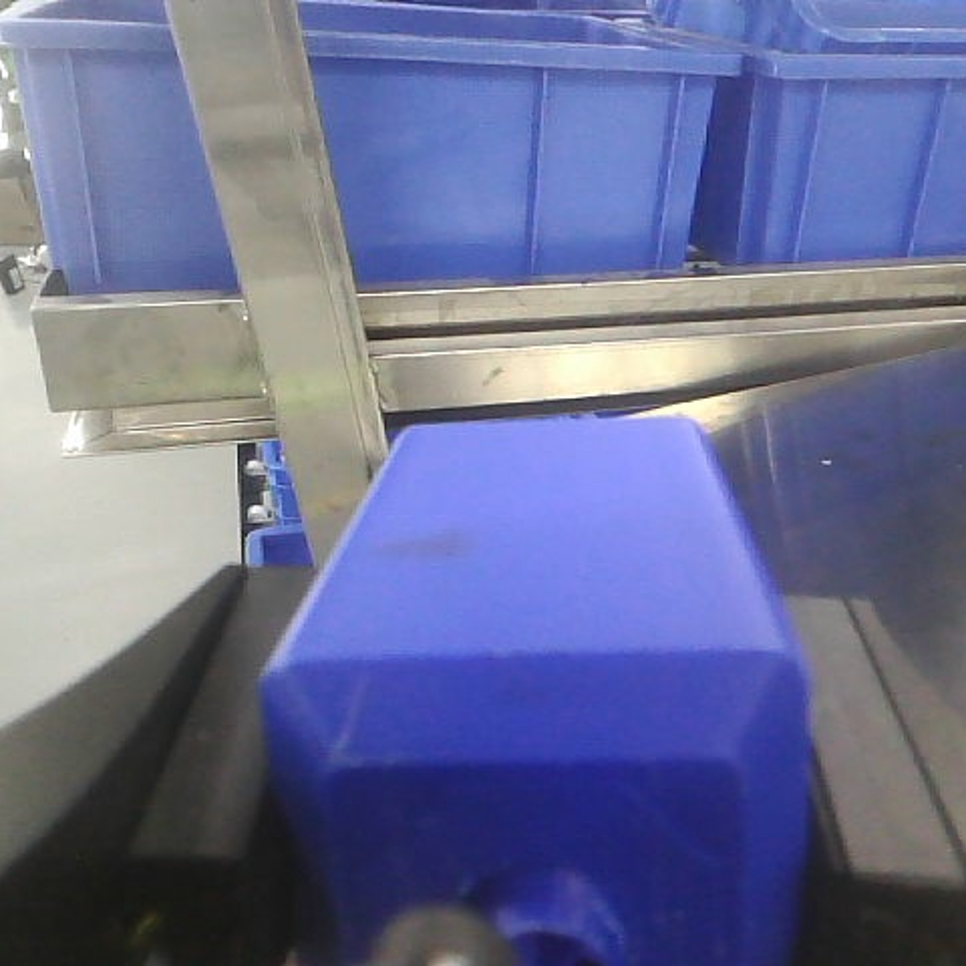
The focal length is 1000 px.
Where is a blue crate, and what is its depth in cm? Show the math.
Location: (846, 155)
Opposite edges: (904, 256), (906, 55)
Span in the image = sqrt((906 - 904)^2 + (256 - 55)^2) = 201 px
Actual span: about 14.5 cm
Depth = focal length * actual span / span in the image = 1000 * 14.5 / 201 = 72.1 cm
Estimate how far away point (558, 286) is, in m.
0.682
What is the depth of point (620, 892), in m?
0.074
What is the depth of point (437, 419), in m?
0.671
